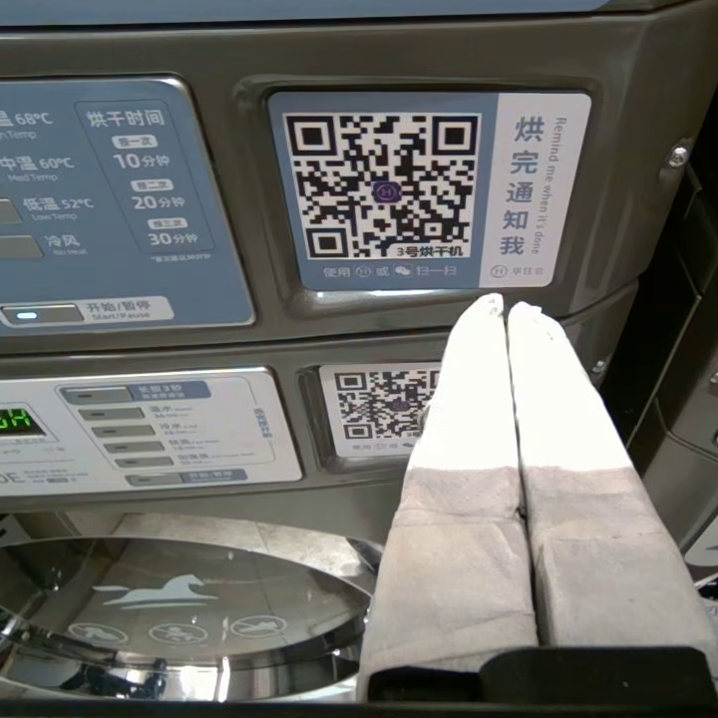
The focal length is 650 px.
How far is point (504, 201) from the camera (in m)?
0.245
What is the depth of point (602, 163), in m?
0.242
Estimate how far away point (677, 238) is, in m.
0.377
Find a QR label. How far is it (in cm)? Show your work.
Position in the image: (380, 166)
Edges: (294, 186), (476, 186)
Apparent size = 476 - 294 = 182 px
Actual size ≈ 6.5 cm
Depth = focal length × actual size / apparent size = 650 × 6.5 / 182 = 23.2 cm
